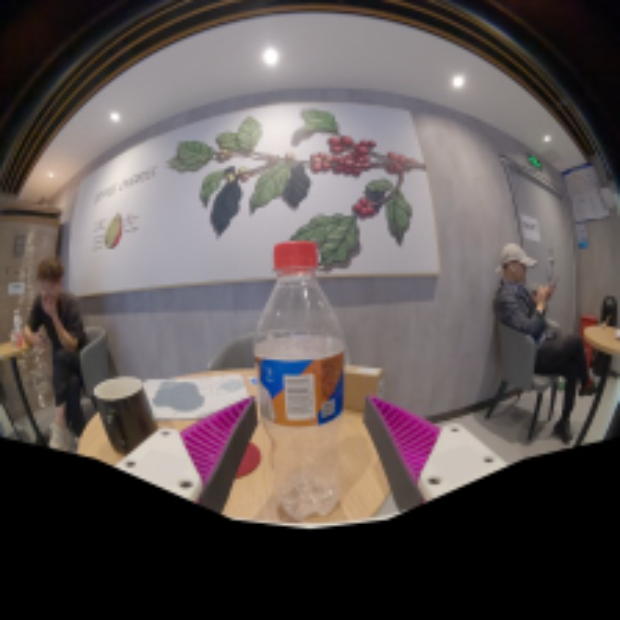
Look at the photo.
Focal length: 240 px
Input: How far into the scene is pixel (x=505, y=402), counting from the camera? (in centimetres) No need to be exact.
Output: 149
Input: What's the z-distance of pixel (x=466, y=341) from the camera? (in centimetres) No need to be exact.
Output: 142
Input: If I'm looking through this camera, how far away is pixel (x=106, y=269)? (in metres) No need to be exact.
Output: 1.32
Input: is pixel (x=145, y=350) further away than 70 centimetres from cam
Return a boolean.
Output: True
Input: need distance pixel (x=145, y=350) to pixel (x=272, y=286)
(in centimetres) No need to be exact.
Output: 108
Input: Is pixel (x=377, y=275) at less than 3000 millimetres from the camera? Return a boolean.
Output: True
